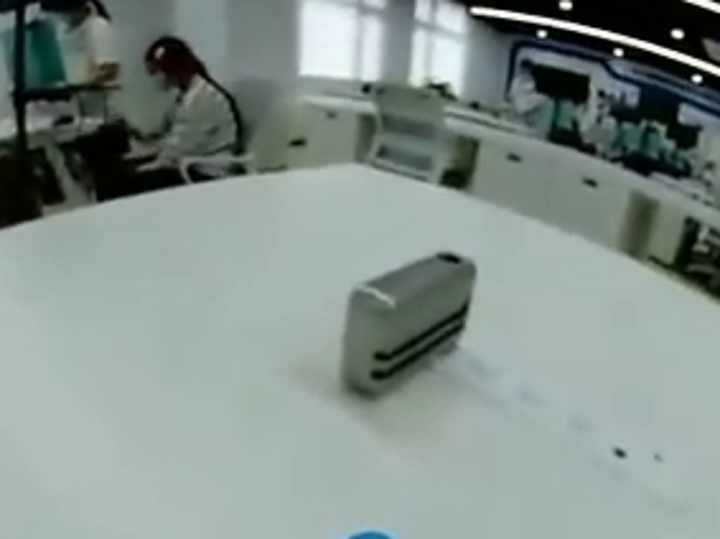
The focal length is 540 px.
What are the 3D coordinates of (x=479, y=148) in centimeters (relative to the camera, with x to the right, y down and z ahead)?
(60.0, -62.2, 261.9)

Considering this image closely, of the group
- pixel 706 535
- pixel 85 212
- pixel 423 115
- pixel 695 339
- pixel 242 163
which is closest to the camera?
pixel 706 535

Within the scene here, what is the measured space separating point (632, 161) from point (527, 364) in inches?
199.91

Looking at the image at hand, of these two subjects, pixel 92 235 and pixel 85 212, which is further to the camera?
pixel 85 212

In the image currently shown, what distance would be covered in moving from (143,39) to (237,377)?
14.959 ft

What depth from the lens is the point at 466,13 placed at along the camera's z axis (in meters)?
6.48

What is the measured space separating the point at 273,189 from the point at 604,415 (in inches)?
23.51

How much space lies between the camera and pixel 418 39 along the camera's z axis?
616.2 centimetres

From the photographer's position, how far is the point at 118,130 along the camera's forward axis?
228.4 centimetres

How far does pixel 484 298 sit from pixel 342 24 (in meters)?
5.53

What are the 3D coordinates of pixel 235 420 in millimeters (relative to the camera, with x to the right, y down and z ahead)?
(-69, 83, 284)

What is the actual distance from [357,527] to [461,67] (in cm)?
723.9

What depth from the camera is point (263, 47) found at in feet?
14.13

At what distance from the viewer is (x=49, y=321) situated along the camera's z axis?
1.204 feet

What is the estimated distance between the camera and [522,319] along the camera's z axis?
481 millimetres

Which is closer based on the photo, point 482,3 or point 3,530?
point 3,530

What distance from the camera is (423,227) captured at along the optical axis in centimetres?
71.6

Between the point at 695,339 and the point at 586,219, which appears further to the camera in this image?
the point at 586,219

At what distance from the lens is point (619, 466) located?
299 millimetres

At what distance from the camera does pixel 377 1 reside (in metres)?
5.60

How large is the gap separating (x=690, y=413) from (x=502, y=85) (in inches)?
293.89

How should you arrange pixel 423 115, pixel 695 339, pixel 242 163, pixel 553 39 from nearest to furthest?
pixel 695 339
pixel 242 163
pixel 423 115
pixel 553 39

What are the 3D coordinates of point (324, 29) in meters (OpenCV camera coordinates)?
(-0.242, -2.530, 5.231)
